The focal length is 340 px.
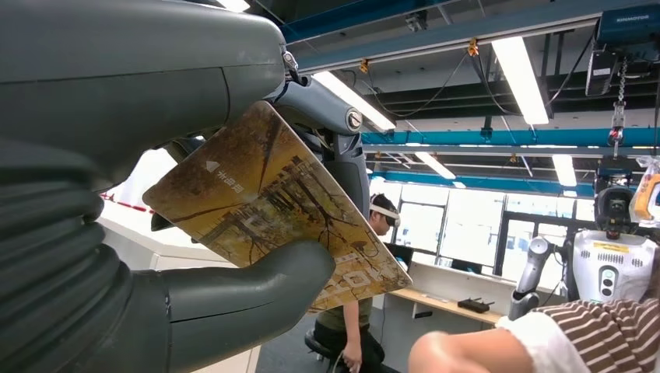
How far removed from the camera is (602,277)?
1.362 meters

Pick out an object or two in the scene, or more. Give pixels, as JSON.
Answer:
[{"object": "card", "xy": [273, 205]}]
